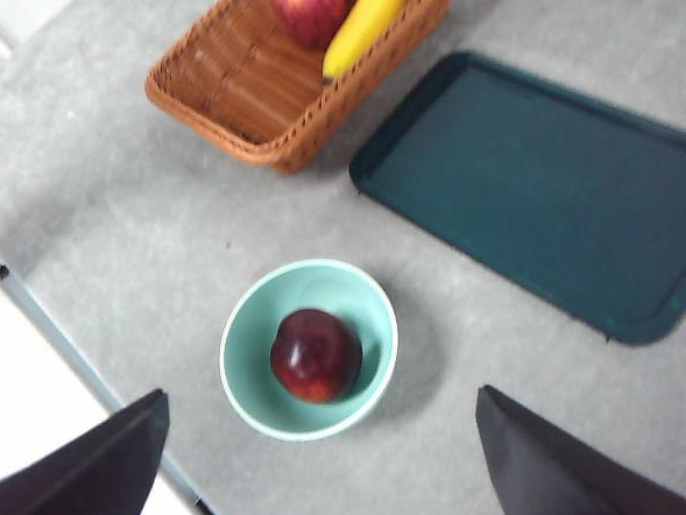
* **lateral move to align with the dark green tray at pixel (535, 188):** 16.0 centimeters right
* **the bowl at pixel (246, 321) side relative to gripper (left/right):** Left
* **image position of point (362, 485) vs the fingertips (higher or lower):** Lower
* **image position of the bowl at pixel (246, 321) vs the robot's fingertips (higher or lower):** Higher
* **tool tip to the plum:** 21.3 centimeters
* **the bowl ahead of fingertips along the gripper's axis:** 23.8 centimeters
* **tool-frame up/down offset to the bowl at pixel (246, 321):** 9.4 centimeters down
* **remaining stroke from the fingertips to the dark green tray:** 29.2 centimeters
